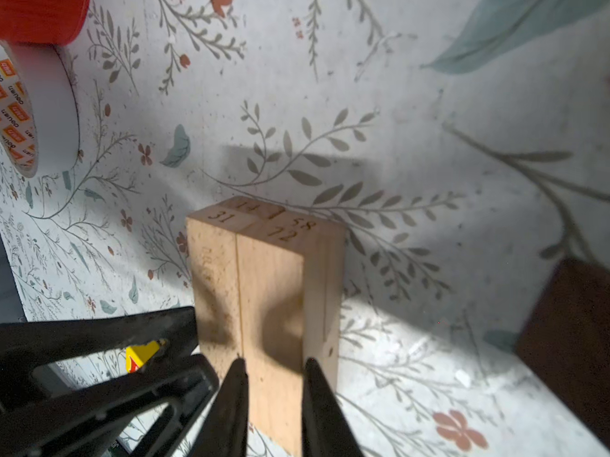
Q1. Please give the horizontal and the vertical move that line up the jaws with the tape roll seen at x=27, y=86.
[A] right by 5.6 in / down by 2.5 in
[B] right by 5.6 in / up by 2.5 in
[C] left by 5.6 in / down by 2.5 in
[D] left by 5.6 in / up by 2.5 in
A1. D

Q2. What distance is the tape roll seen at x=27, y=86 from the camera at?
[A] 4.4 in
[B] 11.2 in
[C] 7.0 in
A2. C

